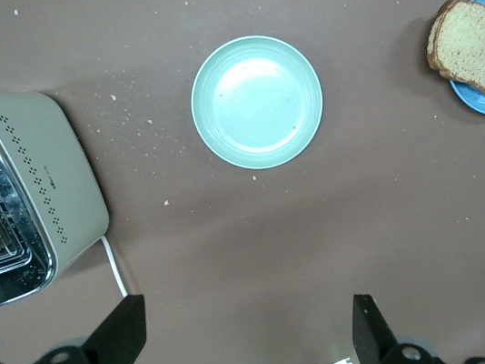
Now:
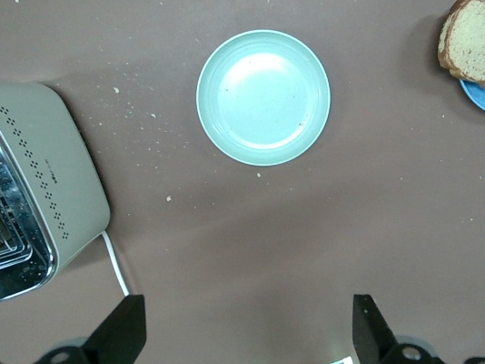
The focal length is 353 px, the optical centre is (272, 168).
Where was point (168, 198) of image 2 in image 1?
[166, 203]
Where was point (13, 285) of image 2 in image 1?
[13, 289]
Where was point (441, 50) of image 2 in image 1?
[430, 52]
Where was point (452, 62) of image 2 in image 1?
[441, 63]
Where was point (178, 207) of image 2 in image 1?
[176, 212]
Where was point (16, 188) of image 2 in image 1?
[16, 194]
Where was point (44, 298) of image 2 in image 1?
[45, 304]
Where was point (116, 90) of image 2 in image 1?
[113, 97]
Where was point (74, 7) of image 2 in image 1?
[72, 18]
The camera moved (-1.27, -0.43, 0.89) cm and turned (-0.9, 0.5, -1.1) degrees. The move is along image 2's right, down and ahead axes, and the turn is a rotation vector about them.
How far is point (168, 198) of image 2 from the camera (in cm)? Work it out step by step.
Match in image 1: (166, 203)
Lens distortion: small
Corrected for the turn = (166, 203) rotated by (0.9, -0.5, 1.1) degrees = (162, 195)
Shift in x = 162 - 168 = -6 px, too small to triangulate
Depth by eye ≈ 57.1 cm
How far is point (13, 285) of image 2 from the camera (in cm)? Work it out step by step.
Match in image 1: (13, 289)
Lens distortion: small
Corrected for the turn = (13, 289) rotated by (0.9, -0.5, 1.1) degrees = (7, 279)
Shift in x = 7 - 13 = -6 px, too small to triangulate
Depth by eye ≈ 39.7 cm
